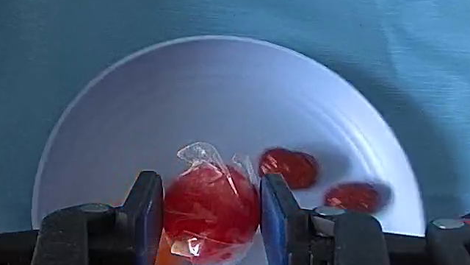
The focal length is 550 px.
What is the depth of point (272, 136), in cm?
29.5
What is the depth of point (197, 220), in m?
0.14
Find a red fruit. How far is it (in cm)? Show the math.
Location: (301, 171)
Endpoints: (258, 163), (318, 174)
Size in pixels = sqrt((318 - 258)^2 + (174 - 163)^2) = 61 px
True size: about 3.3 cm
Depth = focal length * true size / size in pixels = 550 * 3.3 / 61 = 29.8 cm
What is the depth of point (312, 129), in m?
0.30
